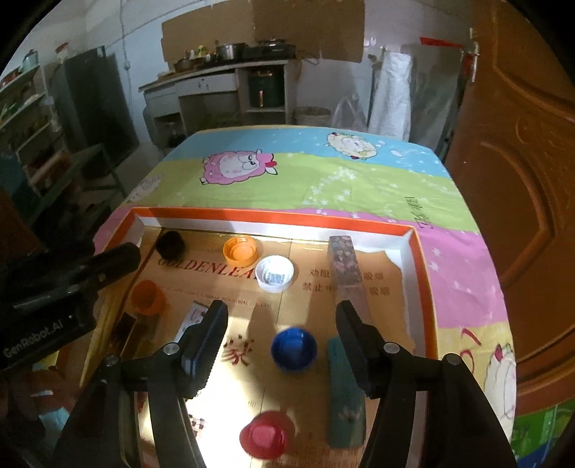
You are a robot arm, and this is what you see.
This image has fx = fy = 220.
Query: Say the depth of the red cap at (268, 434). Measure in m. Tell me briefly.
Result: Maybe 0.101 metres.
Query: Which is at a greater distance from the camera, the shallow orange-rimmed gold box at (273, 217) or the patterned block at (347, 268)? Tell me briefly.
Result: the shallow orange-rimmed gold box
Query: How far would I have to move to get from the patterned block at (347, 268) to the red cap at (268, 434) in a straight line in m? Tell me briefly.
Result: About 0.131 metres apart.
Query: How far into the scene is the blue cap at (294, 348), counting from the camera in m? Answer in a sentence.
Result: The blue cap at (294, 348) sits about 0.139 metres away.
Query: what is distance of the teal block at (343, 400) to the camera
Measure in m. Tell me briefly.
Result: 0.111 metres.
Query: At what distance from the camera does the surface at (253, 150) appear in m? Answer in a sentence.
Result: The camera is 0.342 metres from the surface at (253, 150).
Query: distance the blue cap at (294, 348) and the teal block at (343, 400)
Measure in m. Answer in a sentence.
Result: I'd say 0.049 metres.
